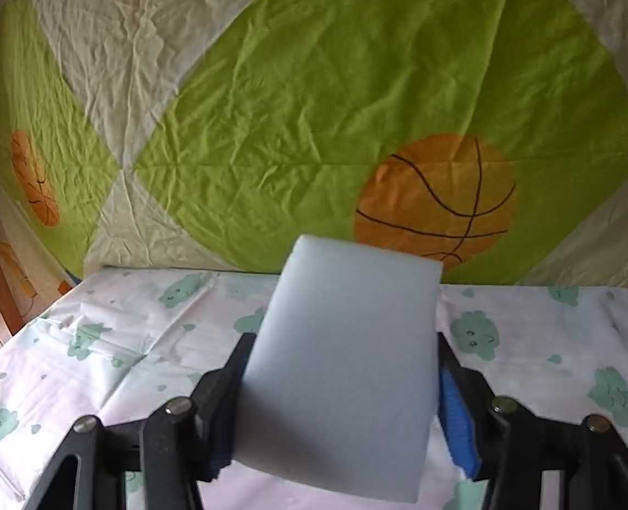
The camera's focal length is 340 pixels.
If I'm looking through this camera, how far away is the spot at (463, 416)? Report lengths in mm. around 73 mm
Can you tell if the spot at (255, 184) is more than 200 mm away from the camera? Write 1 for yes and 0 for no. 1
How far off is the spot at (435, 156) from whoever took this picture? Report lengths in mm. around 252 mm
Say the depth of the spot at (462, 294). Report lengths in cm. around 31.2 cm
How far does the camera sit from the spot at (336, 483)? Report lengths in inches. around 2.9 in
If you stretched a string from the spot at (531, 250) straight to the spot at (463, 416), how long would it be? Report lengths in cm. around 29.0 cm
